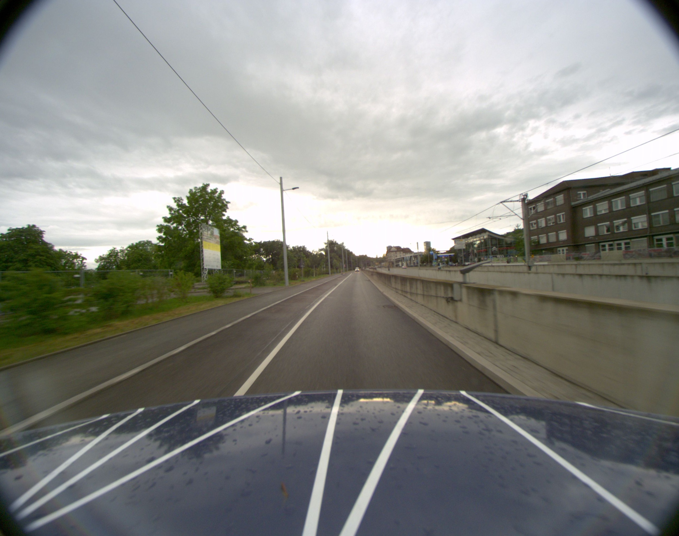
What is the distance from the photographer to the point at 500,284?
756 inches

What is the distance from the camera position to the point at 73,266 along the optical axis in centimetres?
6689

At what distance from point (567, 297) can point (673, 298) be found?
14.4 ft

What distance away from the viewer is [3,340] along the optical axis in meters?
5.89

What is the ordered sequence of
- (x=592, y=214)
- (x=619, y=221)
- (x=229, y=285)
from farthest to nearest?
(x=592, y=214)
(x=619, y=221)
(x=229, y=285)

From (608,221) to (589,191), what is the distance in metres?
9.89

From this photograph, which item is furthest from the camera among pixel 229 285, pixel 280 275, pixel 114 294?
pixel 280 275

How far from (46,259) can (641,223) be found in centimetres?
10476

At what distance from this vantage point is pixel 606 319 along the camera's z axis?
11.2 meters

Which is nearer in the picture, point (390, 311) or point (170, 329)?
point (170, 329)

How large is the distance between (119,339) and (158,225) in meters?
35.8

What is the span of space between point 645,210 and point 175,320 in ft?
203

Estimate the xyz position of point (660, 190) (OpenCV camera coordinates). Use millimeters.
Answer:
(47604, -11840, 35474)

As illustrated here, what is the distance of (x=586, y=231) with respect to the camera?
154 feet

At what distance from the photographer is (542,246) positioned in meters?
56.9

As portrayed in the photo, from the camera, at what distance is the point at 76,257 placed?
224ft

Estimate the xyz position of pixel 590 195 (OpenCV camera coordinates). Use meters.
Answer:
(51.08, -15.36, 48.88)

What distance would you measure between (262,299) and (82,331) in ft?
24.5

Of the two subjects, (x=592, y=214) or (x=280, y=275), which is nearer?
(x=280, y=275)

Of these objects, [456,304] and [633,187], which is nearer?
[456,304]

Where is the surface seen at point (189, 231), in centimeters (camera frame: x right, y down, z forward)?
(-2558, -667, 4029)

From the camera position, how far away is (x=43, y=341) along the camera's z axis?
6.25 metres

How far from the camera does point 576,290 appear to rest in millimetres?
12597
